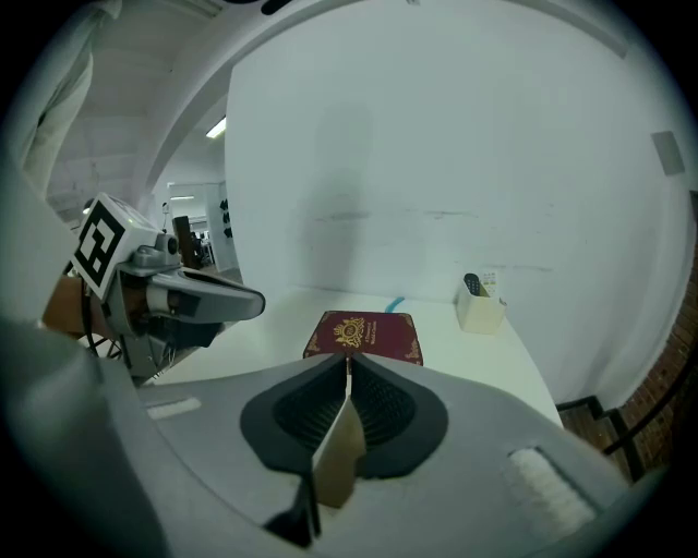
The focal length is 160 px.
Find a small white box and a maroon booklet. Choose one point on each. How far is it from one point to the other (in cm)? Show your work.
Small white box: pixel (481, 308), depth ≈ 32.2 cm
Maroon booklet: pixel (365, 334), depth ≈ 33.1 cm
Gap across the image ≈ 27.8 cm
Depth gap = 33.1 - 32.2 = 0.9 cm
Straight-line distance = sqrt(gap across the image^2 + depth gap^2) = sqrt(27.8^2 + 0.9^2) = 27.8 cm
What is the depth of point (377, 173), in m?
0.450
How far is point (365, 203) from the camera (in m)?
0.493
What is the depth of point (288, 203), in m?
0.592
